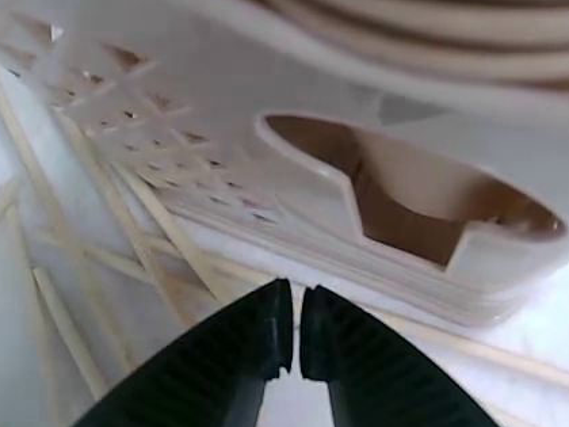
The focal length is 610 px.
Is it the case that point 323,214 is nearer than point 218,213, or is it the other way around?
point 323,214

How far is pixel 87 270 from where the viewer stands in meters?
0.24

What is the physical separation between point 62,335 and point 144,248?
42mm

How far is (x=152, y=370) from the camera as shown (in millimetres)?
108

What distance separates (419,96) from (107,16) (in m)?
0.05

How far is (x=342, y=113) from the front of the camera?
81mm

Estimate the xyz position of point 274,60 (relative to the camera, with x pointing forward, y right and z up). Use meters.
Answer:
(0.075, -0.001, 0.019)

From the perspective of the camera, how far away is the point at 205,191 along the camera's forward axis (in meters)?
0.18

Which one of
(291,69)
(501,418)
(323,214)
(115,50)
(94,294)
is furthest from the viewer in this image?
(94,294)

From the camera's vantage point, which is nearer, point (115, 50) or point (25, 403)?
point (115, 50)

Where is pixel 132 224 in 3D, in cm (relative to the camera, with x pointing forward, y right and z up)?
(24.0, -5.8, -0.4)

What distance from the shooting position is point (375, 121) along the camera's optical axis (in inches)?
3.07

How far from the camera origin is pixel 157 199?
234 millimetres

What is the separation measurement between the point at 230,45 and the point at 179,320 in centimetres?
16.2

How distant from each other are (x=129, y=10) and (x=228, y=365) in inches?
2.41

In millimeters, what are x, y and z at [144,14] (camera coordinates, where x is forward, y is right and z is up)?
(80, -18, 25)

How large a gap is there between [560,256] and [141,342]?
0.520 ft

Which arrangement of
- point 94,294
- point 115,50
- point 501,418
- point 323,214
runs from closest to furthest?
point 115,50, point 323,214, point 501,418, point 94,294

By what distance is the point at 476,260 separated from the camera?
0.13 m

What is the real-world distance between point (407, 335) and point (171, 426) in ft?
0.42

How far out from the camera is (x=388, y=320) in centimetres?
20.8

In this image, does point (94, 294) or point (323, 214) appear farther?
point (94, 294)

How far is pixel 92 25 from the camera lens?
0.09m
